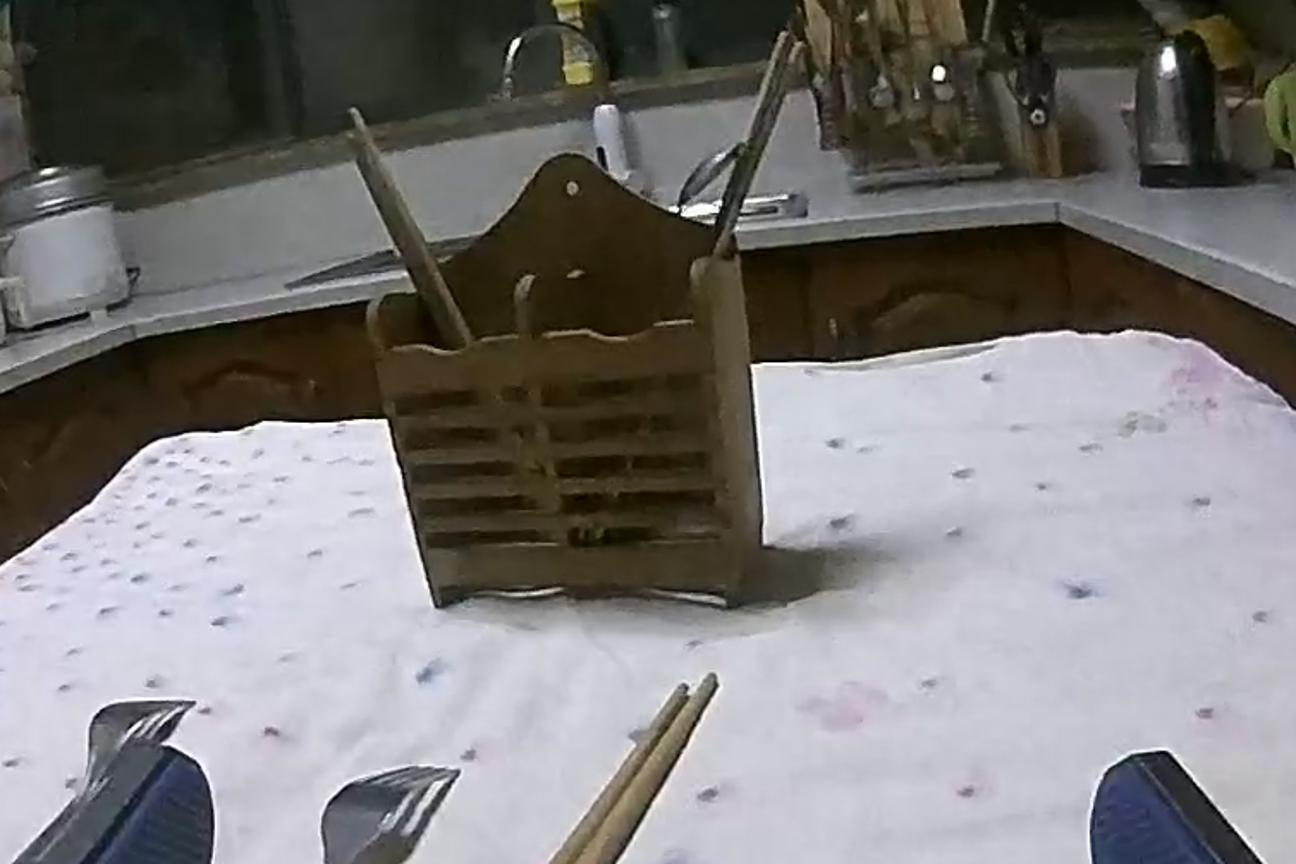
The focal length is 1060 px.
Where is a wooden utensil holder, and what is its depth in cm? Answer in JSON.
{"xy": [580, 452], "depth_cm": 43.7}
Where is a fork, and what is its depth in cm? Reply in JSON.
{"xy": [379, 816], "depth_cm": 31.0}
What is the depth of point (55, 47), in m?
2.216
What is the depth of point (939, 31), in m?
1.735
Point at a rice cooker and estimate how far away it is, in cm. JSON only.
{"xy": [54, 227], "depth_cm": 175.8}
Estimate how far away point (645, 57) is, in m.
2.045
